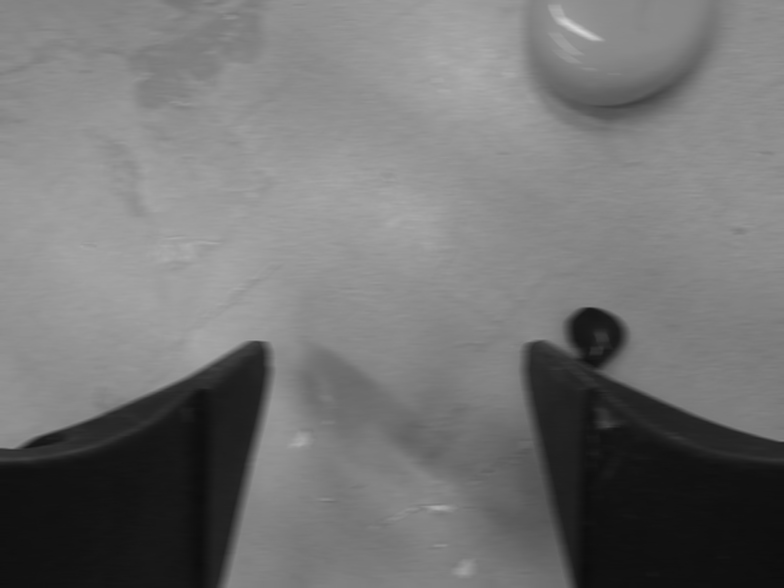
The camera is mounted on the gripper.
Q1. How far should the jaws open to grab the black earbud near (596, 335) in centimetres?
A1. The black earbud near (596, 335): about 1.6 cm.

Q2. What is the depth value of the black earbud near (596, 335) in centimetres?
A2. The black earbud near (596, 335) sits about 14.0 cm away.

